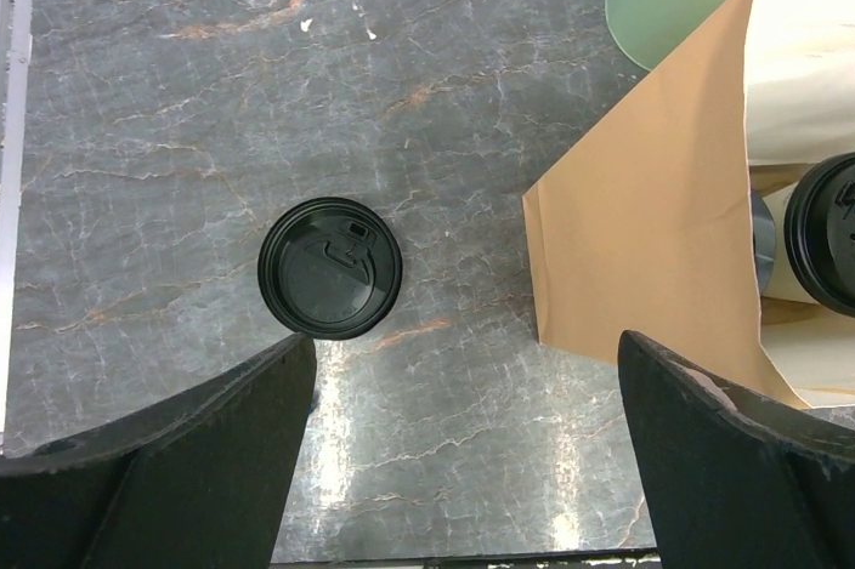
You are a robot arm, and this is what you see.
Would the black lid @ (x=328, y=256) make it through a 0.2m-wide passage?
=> yes
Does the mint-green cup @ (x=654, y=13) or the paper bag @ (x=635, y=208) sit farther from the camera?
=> mint-green cup
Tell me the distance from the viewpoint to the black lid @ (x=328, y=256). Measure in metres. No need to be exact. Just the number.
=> 0.35
